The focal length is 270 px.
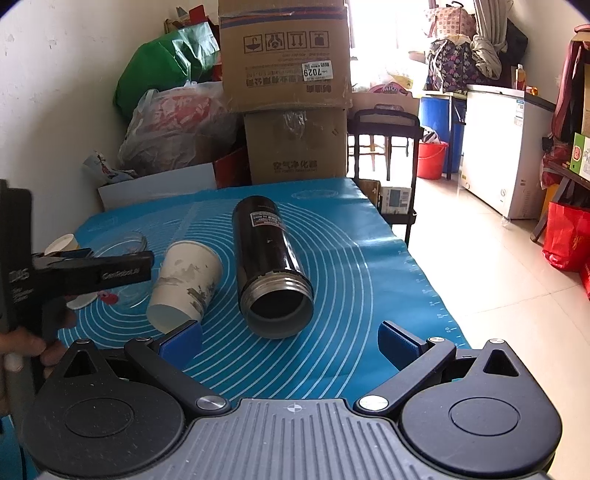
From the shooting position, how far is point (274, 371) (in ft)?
0.672

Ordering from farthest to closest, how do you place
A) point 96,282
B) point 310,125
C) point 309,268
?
point 310,125 > point 309,268 > point 96,282

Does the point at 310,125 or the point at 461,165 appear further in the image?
the point at 461,165

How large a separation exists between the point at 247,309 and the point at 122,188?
588 mm

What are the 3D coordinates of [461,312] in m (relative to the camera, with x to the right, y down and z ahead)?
(0.561, 0.177, 0.806)

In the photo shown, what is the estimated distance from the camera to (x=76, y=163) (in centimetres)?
50.6

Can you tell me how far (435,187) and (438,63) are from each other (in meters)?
0.978

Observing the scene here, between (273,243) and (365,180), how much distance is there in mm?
520

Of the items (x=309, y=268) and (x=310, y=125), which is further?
(x=310, y=125)

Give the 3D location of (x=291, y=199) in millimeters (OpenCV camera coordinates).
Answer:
(-8, -111, 502)

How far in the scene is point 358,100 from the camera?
588 millimetres

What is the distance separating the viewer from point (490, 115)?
126.6 centimetres

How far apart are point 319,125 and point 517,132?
136.1 cm

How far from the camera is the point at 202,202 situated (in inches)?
21.03

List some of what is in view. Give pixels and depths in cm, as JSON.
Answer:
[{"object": "white paper cup", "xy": [184, 284], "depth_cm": 23.1}, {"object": "black flask", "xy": [269, 259], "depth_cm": 22.8}]

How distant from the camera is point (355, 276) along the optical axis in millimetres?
299

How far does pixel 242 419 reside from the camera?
0.169ft

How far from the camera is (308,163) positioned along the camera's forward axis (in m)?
0.622
